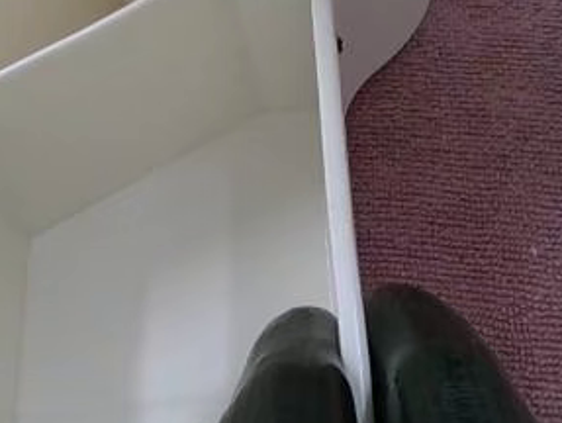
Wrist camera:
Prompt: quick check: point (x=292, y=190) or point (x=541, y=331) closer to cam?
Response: Point (x=541, y=331)

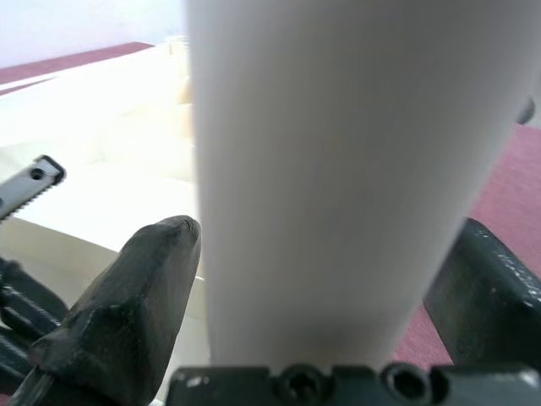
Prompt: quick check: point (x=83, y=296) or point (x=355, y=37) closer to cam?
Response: Point (x=355, y=37)

